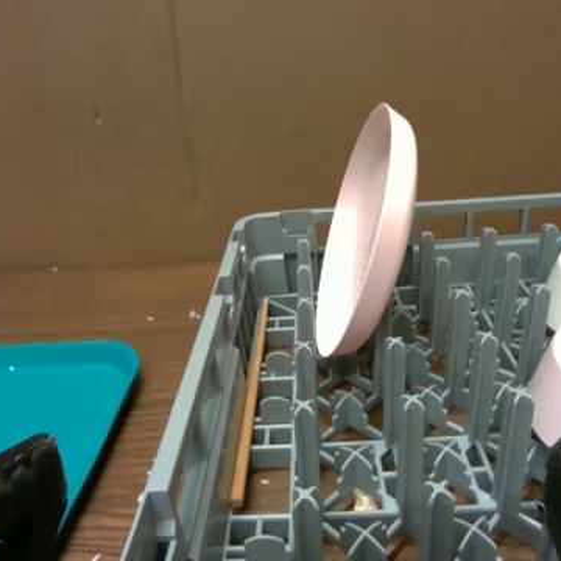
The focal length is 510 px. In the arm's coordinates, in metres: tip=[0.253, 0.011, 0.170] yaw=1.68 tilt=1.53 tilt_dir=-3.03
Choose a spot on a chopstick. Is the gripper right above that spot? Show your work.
Chopstick: pixel (248, 409)
Going straight down, the gripper lands: below the image
Gap right in the image ≈ -0.050 m
Gap up in the image ≈ 0.204 m
Image right, in the arm's axes = (cos(yaw), sin(yaw)) = (cos(1.68), sin(1.68)) = (-0.109, 0.994)
Image up, in the arm's axes = (-sin(yaw), cos(yaw)) = (-0.994, -0.109)
Move = gap right * image right + gap up * image up = -0.050 * (-0.109, 0.994) + 0.204 * (-0.994, -0.109) = (-0.197, -0.072) m
New position = tip + move = (0.253, 0.011) + (-0.197, -0.072) = (0.056, -0.061) m
Length of the move = sqrt((-0.197)^2 + (-0.072)^2) = 0.210 m
Lined up (within 0.02 m)? 0.210 >= 0.02, so no
